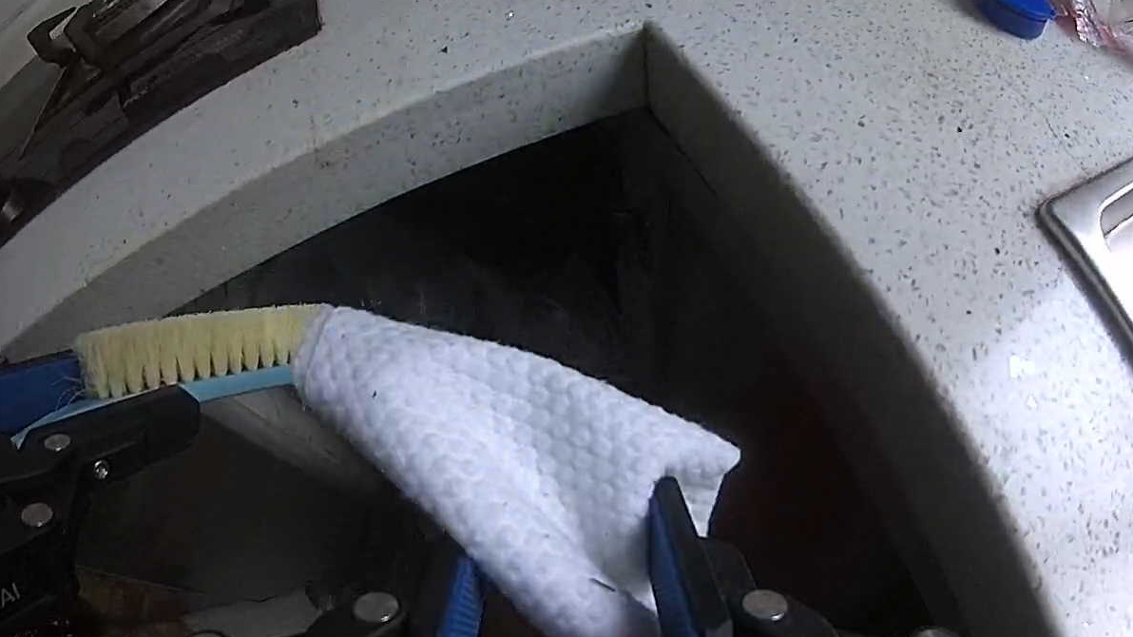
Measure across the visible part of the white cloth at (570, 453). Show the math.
Actual size ≈ 4.1 cm
Edge pixels: (471, 555), (627, 396)
Apparent size = √((627 − 471)² + (555 − 396)²) = 223 px
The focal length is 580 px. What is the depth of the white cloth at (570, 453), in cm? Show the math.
Distance from the camera = focal length × actual size / apparent size = 580 × 4.1 / 223 = 10.7 cm
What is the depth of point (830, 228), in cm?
16.1
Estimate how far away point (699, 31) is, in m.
0.210
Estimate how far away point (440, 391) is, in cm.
10.6
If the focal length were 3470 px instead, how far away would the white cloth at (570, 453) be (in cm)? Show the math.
Distance from the camera = focal length × actual size / apparent size = 3470 × 4.1 / 223 = 63.8 cm
